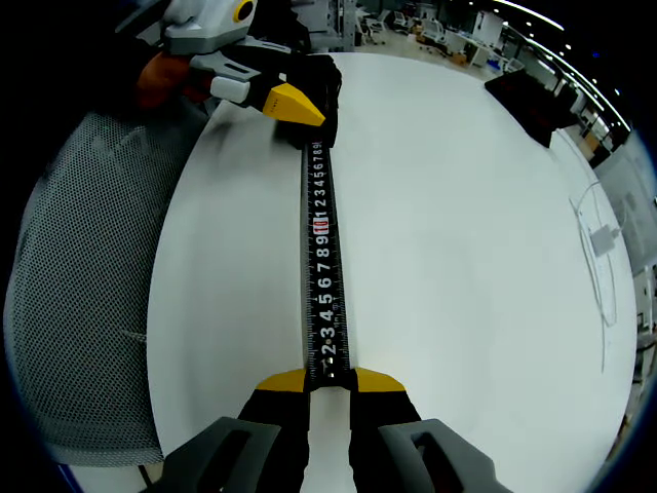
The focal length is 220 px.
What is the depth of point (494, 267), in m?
0.143
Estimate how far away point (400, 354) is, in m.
0.127
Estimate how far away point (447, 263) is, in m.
0.146
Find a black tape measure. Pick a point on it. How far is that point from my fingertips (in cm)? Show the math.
Where the fingertips would meet: at (337, 360), depth ≈ 12.5 cm
Black tape measure: at (326, 339), depth ≈ 11.2 cm
Forward = object depth − fingertip depth = 11.2 − 12.5 = -1.3 cm
Right of the fingertips ≈ -0.6 cm
Down from the fingertips ≈ -2.0 cm
Total distance = √(forward² + right² + down²) = √((-1.3)² + (-0.6)² + (-2.0)²) = 2.5 cm
